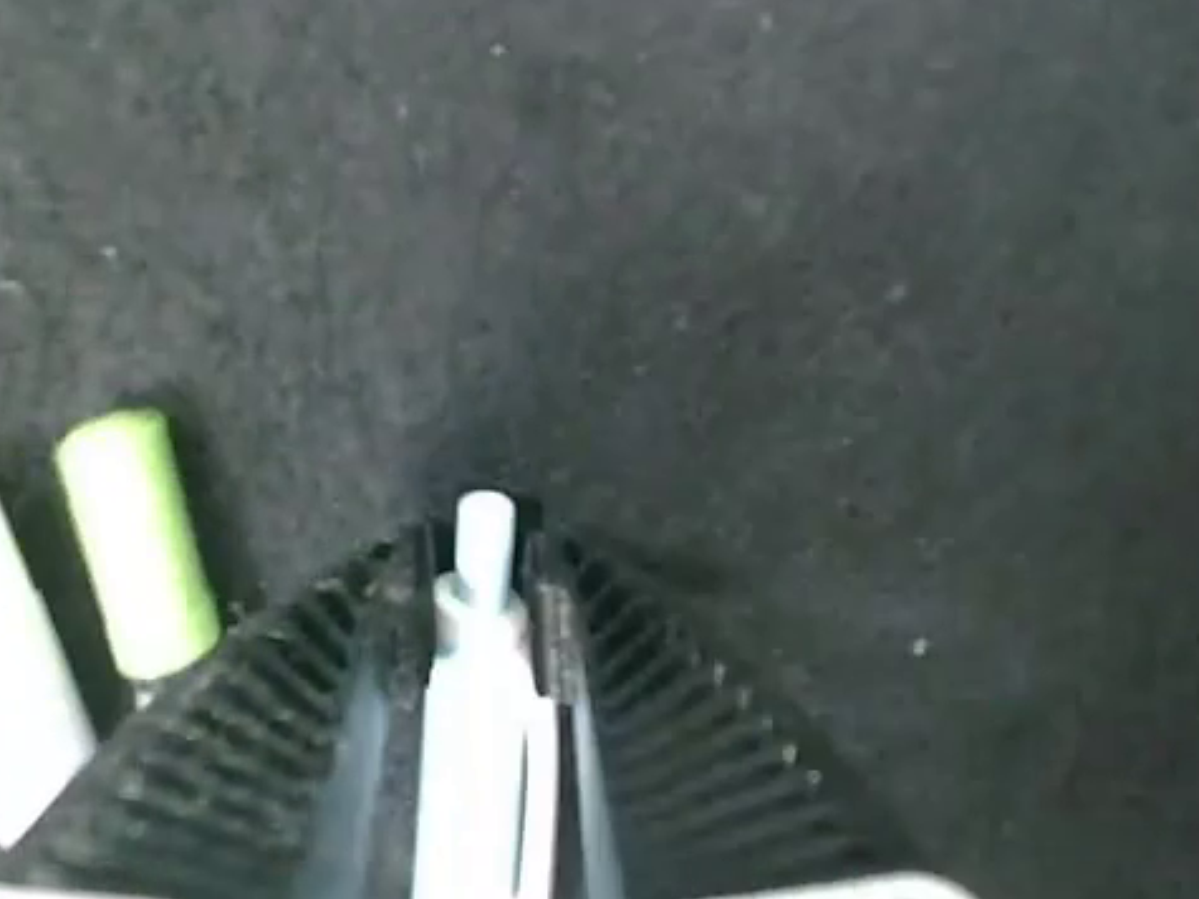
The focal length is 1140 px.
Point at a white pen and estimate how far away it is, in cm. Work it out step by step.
Pixel: (485, 814)
Edges: (423, 755), (556, 764)
Size in the image = √((556 - 423)² + (764 - 755)²) = 133 px
Real size ≈ 1.5 cm
Depth = focal length · real size / size in the image = 1140 · 1.5 / 133 = 12.9 cm
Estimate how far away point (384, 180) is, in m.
0.110
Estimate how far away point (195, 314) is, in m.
0.116
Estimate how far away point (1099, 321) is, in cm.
11.2
